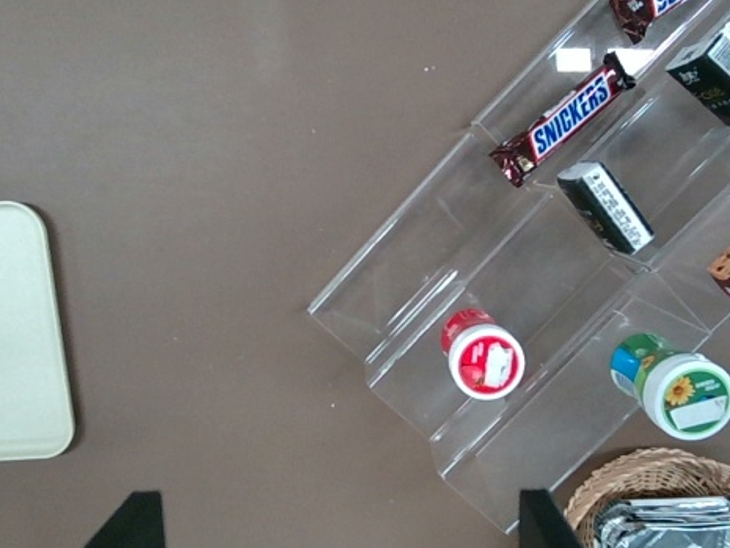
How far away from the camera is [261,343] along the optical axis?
622 mm

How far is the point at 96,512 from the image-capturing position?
66.2 cm

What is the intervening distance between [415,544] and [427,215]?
34.1 centimetres

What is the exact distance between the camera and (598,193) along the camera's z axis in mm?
432

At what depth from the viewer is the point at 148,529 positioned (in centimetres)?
12.8

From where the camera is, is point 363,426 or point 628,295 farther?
point 363,426

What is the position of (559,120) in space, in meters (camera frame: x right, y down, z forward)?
(0.150, -0.118, 0.477)

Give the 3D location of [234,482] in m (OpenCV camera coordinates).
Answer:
(-0.134, 0.216, 0.645)

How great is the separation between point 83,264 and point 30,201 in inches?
3.01

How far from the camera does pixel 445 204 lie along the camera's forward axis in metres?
0.589

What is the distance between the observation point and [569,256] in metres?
0.592

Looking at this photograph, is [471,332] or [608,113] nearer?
[471,332]

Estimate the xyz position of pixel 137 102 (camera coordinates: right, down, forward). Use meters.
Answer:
(-0.212, -0.160, 0.593)

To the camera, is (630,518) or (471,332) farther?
(630,518)

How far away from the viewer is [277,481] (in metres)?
0.642

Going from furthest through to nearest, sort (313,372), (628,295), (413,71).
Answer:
(313,372) > (413,71) > (628,295)

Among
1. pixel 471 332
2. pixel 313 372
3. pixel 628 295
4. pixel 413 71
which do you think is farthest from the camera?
pixel 313 372

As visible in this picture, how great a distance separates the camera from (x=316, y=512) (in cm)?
64.5

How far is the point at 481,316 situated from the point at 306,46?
309 mm

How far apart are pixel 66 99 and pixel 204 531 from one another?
17.70 inches

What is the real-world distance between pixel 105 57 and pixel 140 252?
18.2 centimetres

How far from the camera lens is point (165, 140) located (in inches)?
23.48

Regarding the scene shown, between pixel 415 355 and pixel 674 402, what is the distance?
25.3 cm
